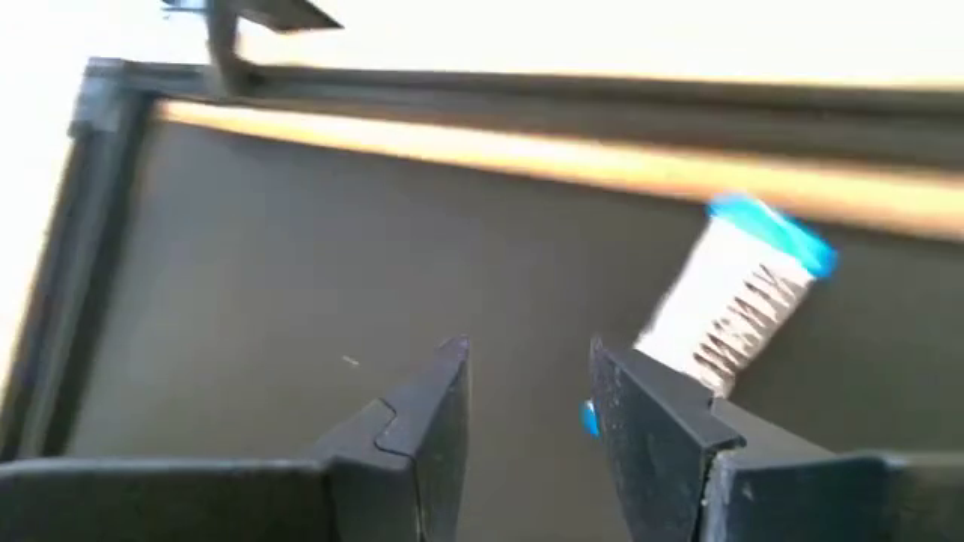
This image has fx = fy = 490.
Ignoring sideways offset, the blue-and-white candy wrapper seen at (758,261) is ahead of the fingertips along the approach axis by 4.1 cm.
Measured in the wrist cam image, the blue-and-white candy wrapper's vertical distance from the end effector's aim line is 0.8 cm up.
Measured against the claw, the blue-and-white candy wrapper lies right.
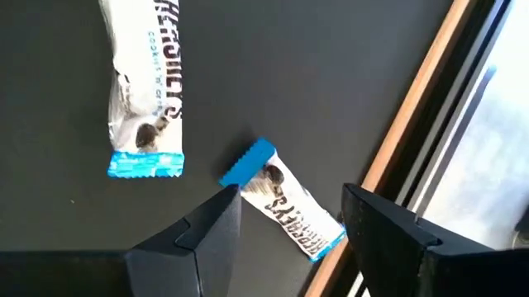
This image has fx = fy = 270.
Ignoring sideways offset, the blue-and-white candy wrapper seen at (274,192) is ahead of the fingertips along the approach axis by 3.1 cm.
